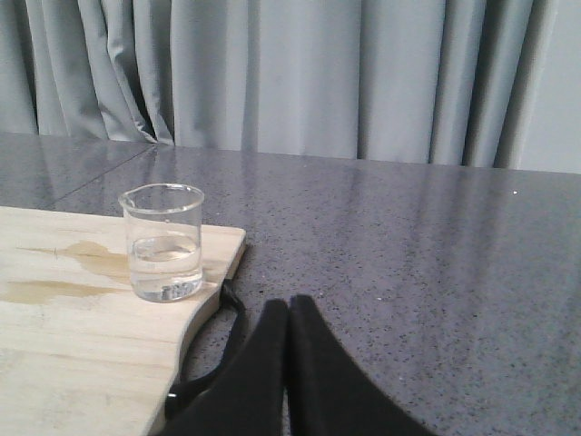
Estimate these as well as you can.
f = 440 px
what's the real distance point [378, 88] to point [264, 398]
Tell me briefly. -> In the real scene, point [378, 88] and point [264, 398] are separated by 65.6cm, point to point.
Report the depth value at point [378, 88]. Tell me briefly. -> In this image, the depth of point [378, 88] is roughly 67.7cm.
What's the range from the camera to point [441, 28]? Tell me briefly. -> Point [441, 28] appears at a camera distance of 62.5cm.
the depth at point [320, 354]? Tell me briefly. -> From where the picture was taken, point [320, 354] is about 8.5cm away.
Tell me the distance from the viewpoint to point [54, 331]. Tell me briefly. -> Point [54, 331] is at a depth of 24.0cm.
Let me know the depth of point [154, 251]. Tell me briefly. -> The depth of point [154, 251] is 26.3cm.
